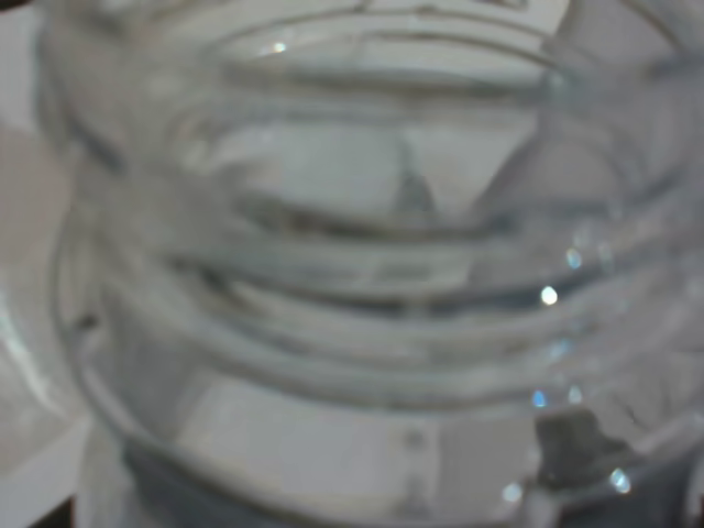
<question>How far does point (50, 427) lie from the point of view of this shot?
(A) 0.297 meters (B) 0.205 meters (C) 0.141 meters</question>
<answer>(B)</answer>
